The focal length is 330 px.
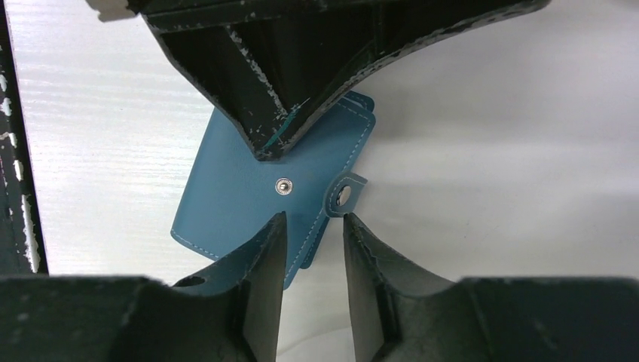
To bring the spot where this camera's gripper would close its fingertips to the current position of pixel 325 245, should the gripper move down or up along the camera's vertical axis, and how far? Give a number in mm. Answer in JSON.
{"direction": "down", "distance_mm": 20}

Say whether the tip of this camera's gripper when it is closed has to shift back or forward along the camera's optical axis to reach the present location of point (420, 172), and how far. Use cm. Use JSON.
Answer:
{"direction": "forward", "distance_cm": 3.4}

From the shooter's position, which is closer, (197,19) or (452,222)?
(197,19)

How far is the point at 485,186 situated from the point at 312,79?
130mm

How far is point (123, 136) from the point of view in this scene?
17.7 centimetres

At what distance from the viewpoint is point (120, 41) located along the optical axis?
0.17 meters

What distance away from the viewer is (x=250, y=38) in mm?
97

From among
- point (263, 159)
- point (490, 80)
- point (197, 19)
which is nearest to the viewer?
point (197, 19)

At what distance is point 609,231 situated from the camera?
19.4cm

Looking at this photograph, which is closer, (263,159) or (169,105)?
(263,159)

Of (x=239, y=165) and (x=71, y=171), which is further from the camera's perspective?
(x=71, y=171)

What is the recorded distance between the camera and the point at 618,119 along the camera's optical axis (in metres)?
0.18

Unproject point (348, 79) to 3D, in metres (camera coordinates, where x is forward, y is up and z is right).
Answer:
(0.101, 0.032, 0.010)

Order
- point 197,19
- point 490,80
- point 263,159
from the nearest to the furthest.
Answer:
point 197,19
point 263,159
point 490,80

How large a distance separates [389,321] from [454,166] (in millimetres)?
143

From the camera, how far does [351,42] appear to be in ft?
0.32

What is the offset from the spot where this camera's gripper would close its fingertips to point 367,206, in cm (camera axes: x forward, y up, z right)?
(3.8, 0.3, 3.0)

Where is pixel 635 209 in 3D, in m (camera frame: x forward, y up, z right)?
(0.191, -0.016, 0.187)

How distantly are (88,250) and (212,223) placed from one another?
0.09 metres

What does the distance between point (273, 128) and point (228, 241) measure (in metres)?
0.07

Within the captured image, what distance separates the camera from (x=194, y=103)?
0.570 feet

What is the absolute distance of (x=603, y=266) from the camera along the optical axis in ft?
0.65

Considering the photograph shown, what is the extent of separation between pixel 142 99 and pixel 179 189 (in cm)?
5.2

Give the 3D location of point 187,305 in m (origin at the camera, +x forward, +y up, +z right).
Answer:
(0.044, -0.017, -0.018)

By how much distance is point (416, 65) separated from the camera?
0.17 m

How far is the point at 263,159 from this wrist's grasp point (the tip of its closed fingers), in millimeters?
36

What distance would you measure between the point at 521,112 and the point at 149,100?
20.2 cm
